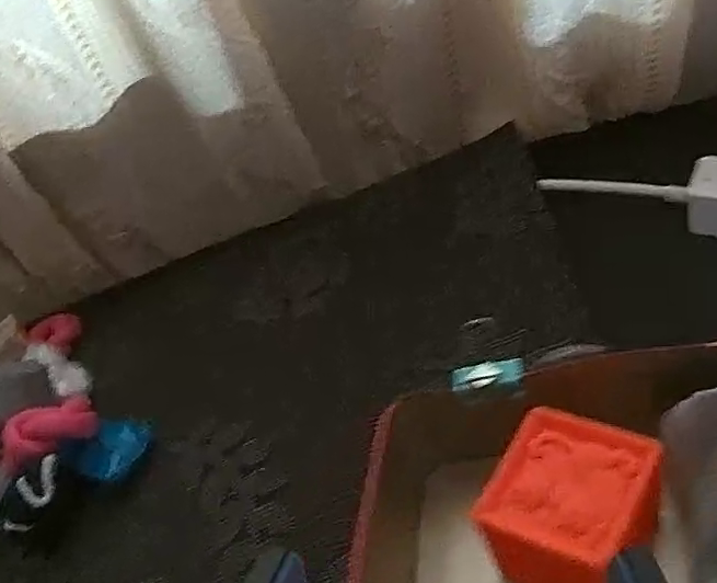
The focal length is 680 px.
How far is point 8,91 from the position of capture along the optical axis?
1.448 feet

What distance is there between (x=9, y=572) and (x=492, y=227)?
0.38 m

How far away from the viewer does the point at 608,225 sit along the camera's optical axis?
387 mm

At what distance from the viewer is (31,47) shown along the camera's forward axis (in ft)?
1.38

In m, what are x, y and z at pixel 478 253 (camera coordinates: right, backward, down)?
(0.072, -0.399, -0.023)

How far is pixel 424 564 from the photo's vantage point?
26.7cm

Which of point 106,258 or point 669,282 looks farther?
point 106,258

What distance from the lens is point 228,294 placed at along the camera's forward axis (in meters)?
0.48

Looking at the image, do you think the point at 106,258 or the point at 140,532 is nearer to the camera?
the point at 140,532

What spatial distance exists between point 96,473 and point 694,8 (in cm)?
47.2

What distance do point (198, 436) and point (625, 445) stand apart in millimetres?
257

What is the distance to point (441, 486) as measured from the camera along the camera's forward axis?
29.2 centimetres

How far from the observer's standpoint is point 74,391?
0.44 meters

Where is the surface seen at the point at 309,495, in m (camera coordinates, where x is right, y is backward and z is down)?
(-0.026, -0.325, 0.101)

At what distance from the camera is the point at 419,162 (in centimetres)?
50.0

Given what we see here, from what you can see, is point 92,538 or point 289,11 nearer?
point 92,538

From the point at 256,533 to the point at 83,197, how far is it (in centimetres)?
32.6

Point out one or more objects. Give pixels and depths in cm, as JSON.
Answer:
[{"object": "red-rimmed box", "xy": [356, 581], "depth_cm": 21.4}, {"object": "orange cube", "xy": [564, 504], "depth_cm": 21.0}]
